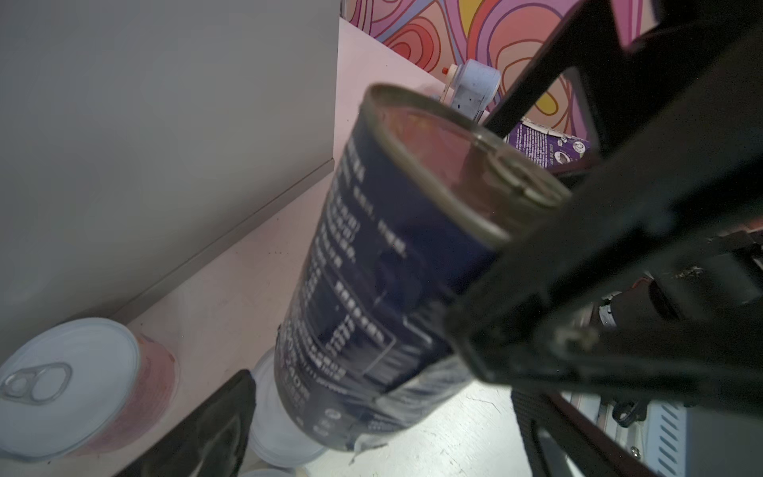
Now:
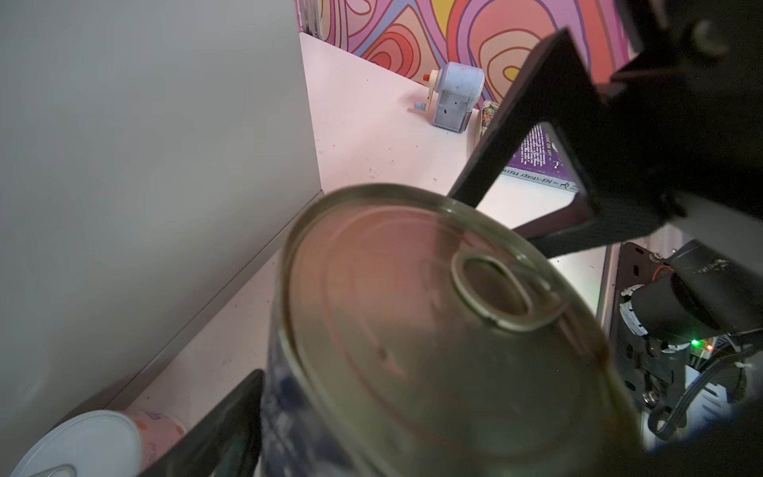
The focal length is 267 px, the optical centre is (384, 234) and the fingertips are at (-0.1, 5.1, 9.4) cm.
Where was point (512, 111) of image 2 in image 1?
[548, 52]
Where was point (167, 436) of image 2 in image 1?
[161, 359]
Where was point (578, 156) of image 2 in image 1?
[596, 102]
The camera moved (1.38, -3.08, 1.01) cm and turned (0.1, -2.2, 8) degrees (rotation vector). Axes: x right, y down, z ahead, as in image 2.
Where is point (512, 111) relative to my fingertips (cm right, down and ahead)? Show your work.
In image 1: (548, 52)
Lens distortion: small
Without the rotation = (548, 52) rotated by (-0.1, 2.2, -8) degrees = (534, 26)
Disparity in y = 26 − 111 = -85 px
Pixels from centre = 26 − 234 = -208 px
Depth = (focal length × move down − pixels from centre × move ahead) ÷ disparity = (267 × (-3.08) − (-208) × 1.01) ÷ (-85) = (-822.36 − (-210.08)) ÷ (-85) = -612.28 ÷ (-85) = 7.2 cm
Right of the camera ≈ 3.5 cm
Down from the camera ≈ -3.1 cm
From the fingertips = (right, down, depth) − fingertips = (3.5, -3.1, 7.2) − (-0.1, 5.1, 9.4) = (3.6, -8.2, -2.2) cm
Between the fingers? no
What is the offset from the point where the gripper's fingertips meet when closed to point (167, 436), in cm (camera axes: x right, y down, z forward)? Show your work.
In image 1: (161, 359)
Lens distortion: small, but non-square pixels can throw off triangulation
Depth by eye ≈ 20.2 cm
Right of the camera ≈ -16.5 cm
Down from the camera ≈ 14.4 cm
From the fingertips = (right, down, depth) − fingertips = (-16.5, 14.4, 20.2) − (-0.1, 5.1, 9.4) = (-16.4, 9.3, 10.8) cm
Between the fingers? no
